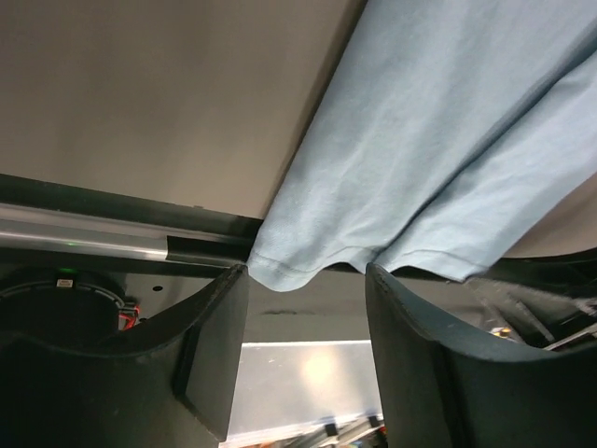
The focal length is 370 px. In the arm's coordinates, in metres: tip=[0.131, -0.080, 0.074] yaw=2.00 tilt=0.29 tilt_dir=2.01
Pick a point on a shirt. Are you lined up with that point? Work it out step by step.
Shirt: at (420, 140)
Where the gripper would land: (269, 167)
Gap right in the image ≈ 0.085 m
Gap up in the image ≈ 0.002 m
Image right, in the arm's axes = (cos(yaw), sin(yaw)) = (cos(2.00), sin(2.00)) = (-0.416, 0.909)
Image up, in the arm's axes = (-sin(yaw), cos(yaw)) = (-0.909, -0.416)
Move = gap right × image right + gap up × image up = 0.085 × (-0.416, 0.909) + 0.002 × (-0.909, -0.416) = (-0.037, 0.076) m
Goal = tip + move = (0.131, -0.080) + (-0.037, 0.076) = (0.094, -0.004) m
Length of the move = √((-0.037)² + 0.076²) = 0.085 m
Lined up (within 0.02 m)? 0.085 ≥ 0.02, so no
